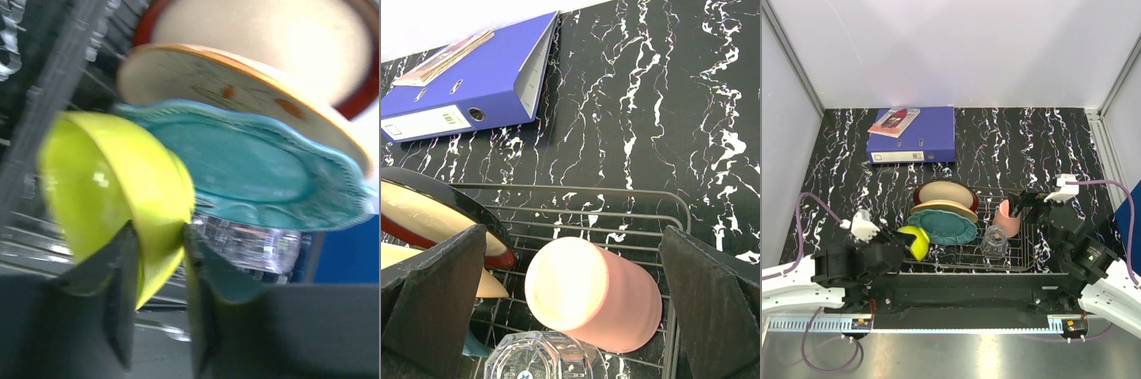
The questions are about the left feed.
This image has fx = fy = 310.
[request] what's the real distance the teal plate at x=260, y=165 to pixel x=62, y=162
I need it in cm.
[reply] 13.4
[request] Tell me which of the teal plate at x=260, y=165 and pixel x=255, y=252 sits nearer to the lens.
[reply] teal plate at x=260, y=165
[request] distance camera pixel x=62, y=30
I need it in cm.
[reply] 23.8
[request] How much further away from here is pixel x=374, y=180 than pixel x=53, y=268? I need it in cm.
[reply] 52.8
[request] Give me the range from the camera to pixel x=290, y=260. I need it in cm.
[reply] 36.9
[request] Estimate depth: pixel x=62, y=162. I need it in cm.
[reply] 17.6
